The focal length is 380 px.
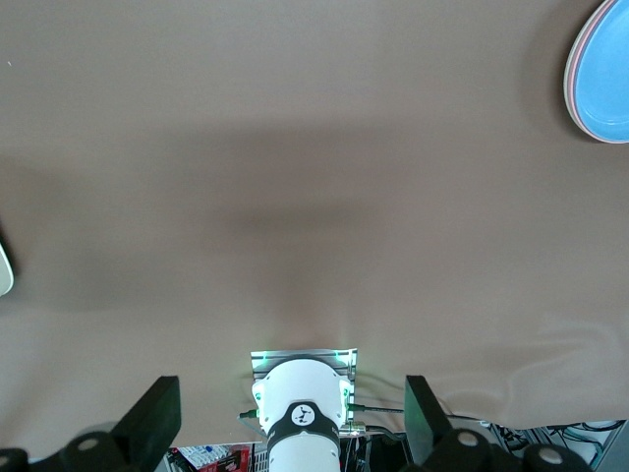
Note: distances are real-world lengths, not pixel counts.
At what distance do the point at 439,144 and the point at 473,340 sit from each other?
15.34 inches

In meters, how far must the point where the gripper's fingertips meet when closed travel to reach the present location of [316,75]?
0.408

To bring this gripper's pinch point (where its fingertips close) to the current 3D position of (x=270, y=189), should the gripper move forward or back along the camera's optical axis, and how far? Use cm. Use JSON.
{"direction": "forward", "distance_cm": 37.4}

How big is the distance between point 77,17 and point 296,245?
0.386 m

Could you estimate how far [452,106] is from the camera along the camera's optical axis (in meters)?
0.502

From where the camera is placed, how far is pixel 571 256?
2.074 ft

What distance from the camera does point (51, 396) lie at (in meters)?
0.706

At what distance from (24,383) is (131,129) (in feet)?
1.754

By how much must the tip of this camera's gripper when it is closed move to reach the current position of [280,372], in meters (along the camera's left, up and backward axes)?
(0.056, -0.176, -0.522)

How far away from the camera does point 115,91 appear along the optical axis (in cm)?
46.4

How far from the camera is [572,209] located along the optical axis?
1.934 feet

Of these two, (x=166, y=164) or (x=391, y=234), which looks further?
(x=391, y=234)

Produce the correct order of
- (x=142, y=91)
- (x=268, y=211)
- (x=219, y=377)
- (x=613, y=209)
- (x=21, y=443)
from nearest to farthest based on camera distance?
(x=142, y=91) → (x=268, y=211) → (x=613, y=209) → (x=219, y=377) → (x=21, y=443)

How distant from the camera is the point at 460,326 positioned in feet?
2.266

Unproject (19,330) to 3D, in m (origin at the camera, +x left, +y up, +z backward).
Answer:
(0.497, -0.151, -0.629)

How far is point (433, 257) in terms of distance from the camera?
2.012 ft

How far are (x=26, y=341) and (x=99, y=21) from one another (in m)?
0.532

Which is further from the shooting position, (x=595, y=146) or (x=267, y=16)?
(x=595, y=146)

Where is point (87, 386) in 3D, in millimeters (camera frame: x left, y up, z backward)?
(426, -272, -700)

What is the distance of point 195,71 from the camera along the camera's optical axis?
18.07 inches

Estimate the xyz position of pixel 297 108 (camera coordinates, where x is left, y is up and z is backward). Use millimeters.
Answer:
(26, 169, -489)

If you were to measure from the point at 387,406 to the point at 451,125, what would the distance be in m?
0.568

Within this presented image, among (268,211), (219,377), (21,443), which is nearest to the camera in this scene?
(268,211)

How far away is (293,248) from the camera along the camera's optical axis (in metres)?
0.588

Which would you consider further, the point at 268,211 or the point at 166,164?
the point at 268,211

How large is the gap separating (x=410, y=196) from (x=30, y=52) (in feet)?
1.665

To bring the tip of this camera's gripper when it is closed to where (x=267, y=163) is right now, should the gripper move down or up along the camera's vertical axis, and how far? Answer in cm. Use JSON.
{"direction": "up", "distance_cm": 16.7}
